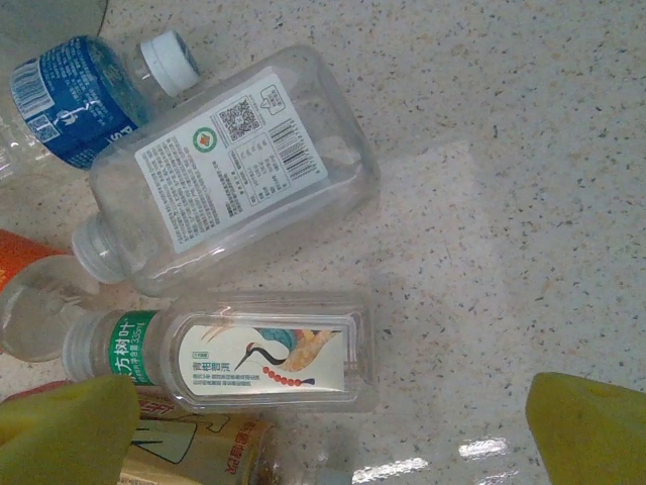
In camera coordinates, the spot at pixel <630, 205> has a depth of 0.217 meters.
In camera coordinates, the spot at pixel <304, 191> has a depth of 0.188 meters.
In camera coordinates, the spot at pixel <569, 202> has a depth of 0.221 meters.
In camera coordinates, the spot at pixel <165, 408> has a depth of 0.206 meters.
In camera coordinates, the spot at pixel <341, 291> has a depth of 0.233 meters.
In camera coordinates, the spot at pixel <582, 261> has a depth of 0.217 meters.
